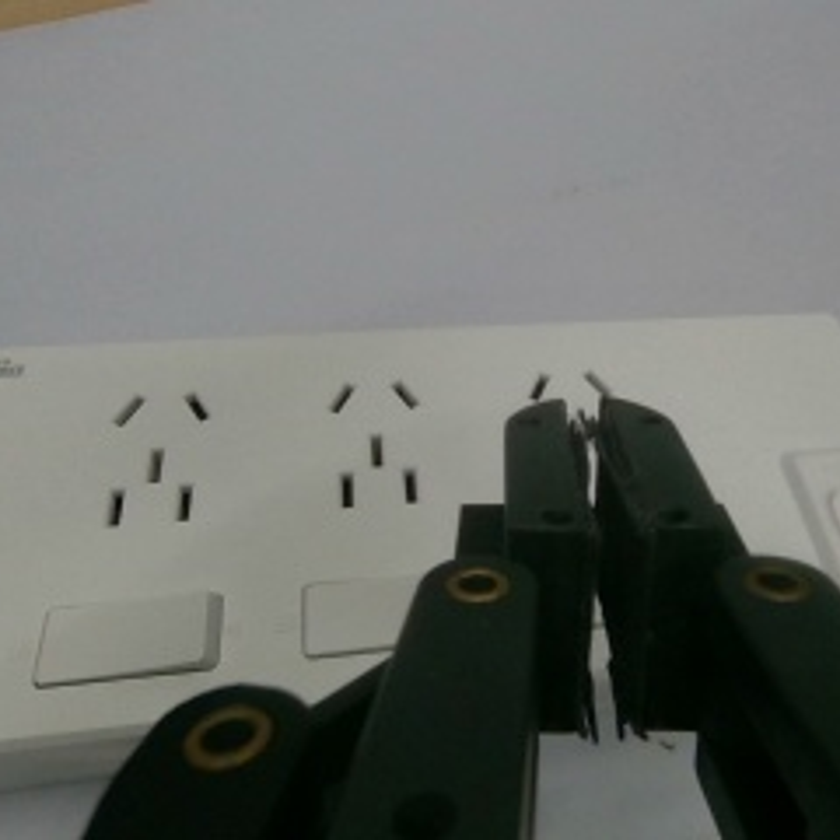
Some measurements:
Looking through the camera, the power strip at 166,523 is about 5.7 inches away.
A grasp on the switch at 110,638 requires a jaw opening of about 0.5 inches.
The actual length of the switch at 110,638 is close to 1.2 inches.
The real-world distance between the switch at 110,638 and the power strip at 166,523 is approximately 0.9 inches.
